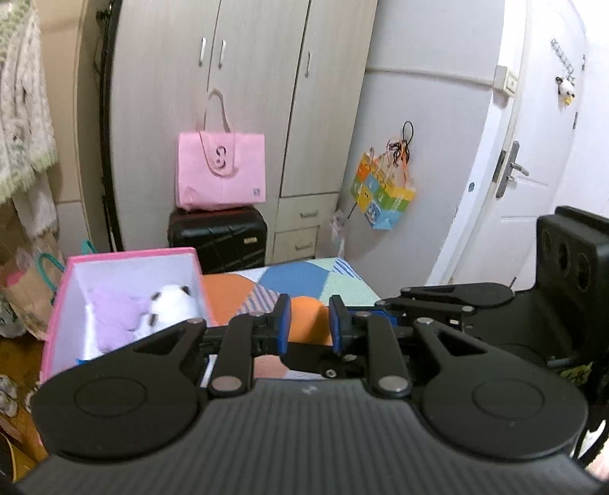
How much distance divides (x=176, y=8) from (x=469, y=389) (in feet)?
3.656

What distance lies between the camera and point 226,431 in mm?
44

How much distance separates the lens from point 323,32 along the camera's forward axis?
96.8 centimetres

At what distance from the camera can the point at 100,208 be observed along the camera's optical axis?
41.89 inches

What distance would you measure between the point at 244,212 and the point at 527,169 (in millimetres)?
1188

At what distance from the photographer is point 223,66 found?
865 millimetres

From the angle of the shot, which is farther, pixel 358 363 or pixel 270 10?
pixel 270 10

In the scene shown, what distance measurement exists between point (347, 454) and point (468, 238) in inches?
43.79

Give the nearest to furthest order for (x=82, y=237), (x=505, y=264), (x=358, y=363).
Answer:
(x=358, y=363) → (x=82, y=237) → (x=505, y=264)

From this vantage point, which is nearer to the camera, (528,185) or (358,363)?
(358,363)

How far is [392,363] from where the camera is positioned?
0.068 meters

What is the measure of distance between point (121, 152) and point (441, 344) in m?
1.077

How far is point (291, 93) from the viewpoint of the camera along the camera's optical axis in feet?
3.477

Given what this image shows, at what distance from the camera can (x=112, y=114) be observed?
2.409 ft

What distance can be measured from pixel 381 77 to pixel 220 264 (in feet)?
3.532

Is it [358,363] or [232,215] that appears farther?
[232,215]

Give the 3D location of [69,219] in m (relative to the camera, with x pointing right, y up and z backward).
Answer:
(-1.028, 0.065, -0.900)

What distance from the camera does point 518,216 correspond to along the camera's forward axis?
1048 millimetres

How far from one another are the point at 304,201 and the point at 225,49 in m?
0.805

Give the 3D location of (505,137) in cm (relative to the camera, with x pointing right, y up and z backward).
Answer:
(70.3, 34.6, -78.4)

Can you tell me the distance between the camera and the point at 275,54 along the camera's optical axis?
3.064 ft

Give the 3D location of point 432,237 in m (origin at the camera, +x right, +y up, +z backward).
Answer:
(0.462, -0.008, -0.985)

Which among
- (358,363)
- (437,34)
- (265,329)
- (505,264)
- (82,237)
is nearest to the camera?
(265,329)
